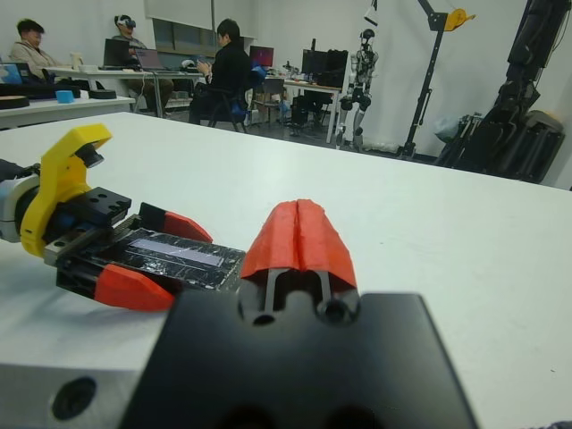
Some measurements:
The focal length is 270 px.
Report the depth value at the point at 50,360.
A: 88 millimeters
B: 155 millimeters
B
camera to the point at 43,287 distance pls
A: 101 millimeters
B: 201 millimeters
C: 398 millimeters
B
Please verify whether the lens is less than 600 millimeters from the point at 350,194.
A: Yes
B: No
A
